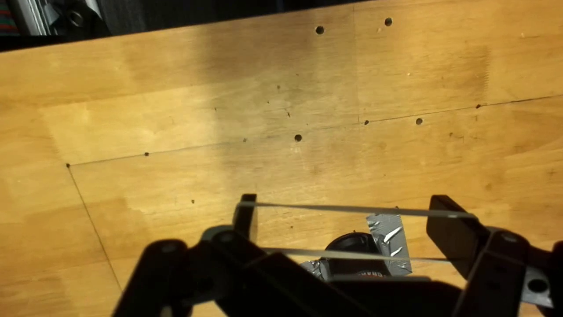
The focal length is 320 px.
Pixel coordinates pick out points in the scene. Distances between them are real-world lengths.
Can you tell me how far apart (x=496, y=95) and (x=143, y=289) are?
1.580 ft

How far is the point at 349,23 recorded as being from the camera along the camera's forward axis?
0.39 m

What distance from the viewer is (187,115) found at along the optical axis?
414mm

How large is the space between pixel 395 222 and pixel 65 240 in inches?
19.01

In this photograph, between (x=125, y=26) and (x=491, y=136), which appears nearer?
(x=491, y=136)

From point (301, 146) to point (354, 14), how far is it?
0.571 ft

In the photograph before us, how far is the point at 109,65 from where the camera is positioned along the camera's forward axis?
15.30 inches

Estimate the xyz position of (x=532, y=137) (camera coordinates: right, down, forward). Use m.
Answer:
(0.349, -0.033, 0.451)

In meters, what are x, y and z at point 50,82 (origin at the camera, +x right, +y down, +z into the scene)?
(-0.282, -0.094, 0.393)

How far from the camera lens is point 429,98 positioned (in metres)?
0.42

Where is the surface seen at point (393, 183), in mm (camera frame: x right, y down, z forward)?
(157, 33, 459)

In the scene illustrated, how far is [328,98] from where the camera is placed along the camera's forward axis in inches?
16.36

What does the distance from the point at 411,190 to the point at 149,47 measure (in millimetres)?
393

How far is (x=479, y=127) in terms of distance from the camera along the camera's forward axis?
440 mm

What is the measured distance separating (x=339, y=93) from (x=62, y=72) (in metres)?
0.34

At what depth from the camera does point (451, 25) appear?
393 millimetres

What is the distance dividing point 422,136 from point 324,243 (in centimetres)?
20.6

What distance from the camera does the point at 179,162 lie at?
43.6cm

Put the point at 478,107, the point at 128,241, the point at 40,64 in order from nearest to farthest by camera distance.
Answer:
the point at 40,64
the point at 478,107
the point at 128,241

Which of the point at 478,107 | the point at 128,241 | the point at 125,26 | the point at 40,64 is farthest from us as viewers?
the point at 125,26

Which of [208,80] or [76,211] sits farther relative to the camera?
[76,211]

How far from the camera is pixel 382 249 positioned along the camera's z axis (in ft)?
1.59

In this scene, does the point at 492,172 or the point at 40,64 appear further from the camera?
the point at 492,172
